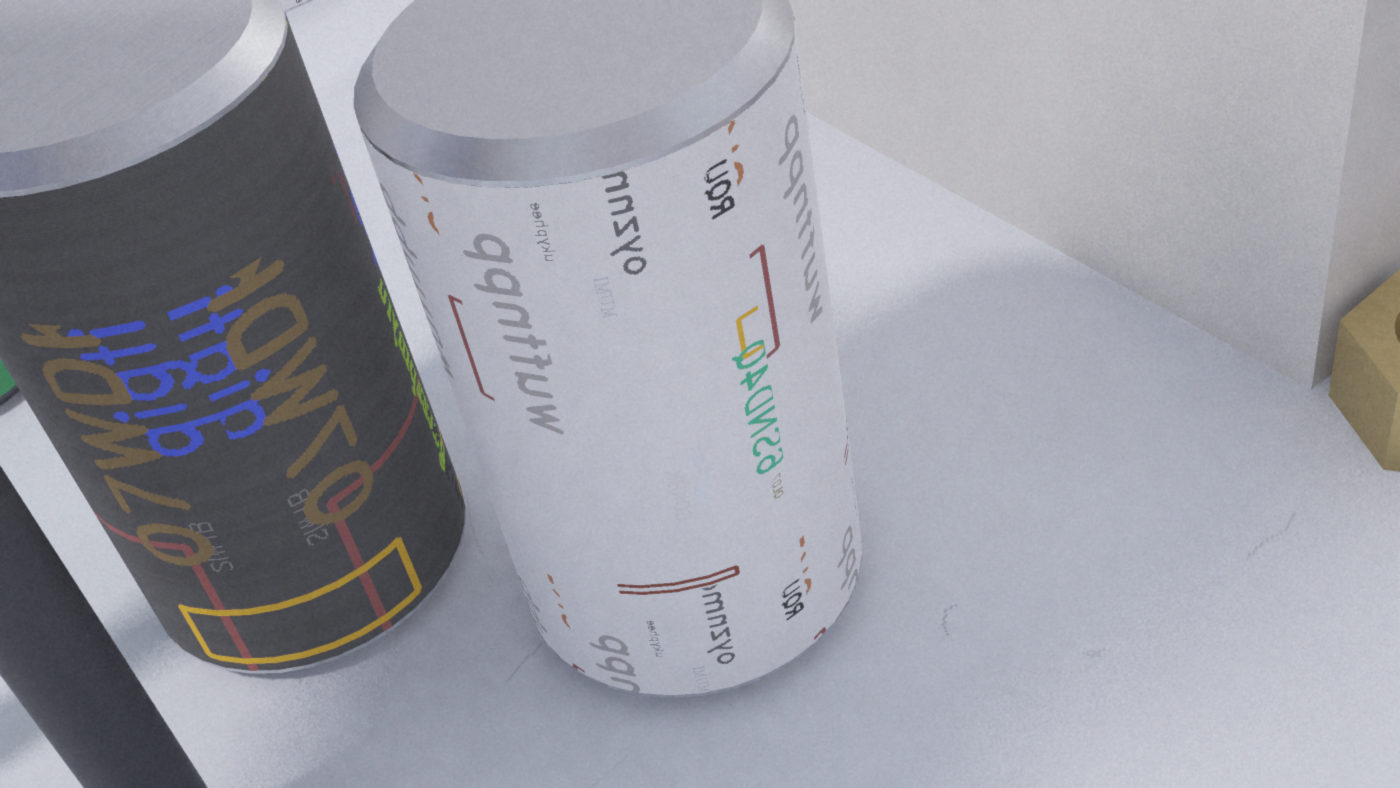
Which has the larger distance to the camera, the can at pixel (630, 318) or the surface at (489, 563)? Answer: Of the two, the can at pixel (630, 318) and the surface at (489, 563), the farther is the surface at (489, 563).
Which has the larger distance to the camera, the surface at (317, 72) or the surface at (251, 132)? Answer: Of the two, the surface at (317, 72) and the surface at (251, 132), the farther is the surface at (317, 72).
Which has the larger distance to the camera, the surface at (515, 414) or the surface at (1165, 302)? Answer: Of the two, the surface at (515, 414) and the surface at (1165, 302), the farther is the surface at (1165, 302).
At what distance from the camera does the surface at (679, 132) appear in cm? Answer: The surface at (679, 132) appears at a camera distance of 20.9 centimeters.
At what distance from the camera does the surface at (802, 194) appear in cm? Answer: The surface at (802, 194) has a depth from the camera of 23.6 centimeters.
Straight-line distance, the surface at (317, 72) to the can at pixel (630, 318) in cm? Answer: The distance of the surface at (317, 72) from the can at pixel (630, 318) is about 29.6 centimeters.
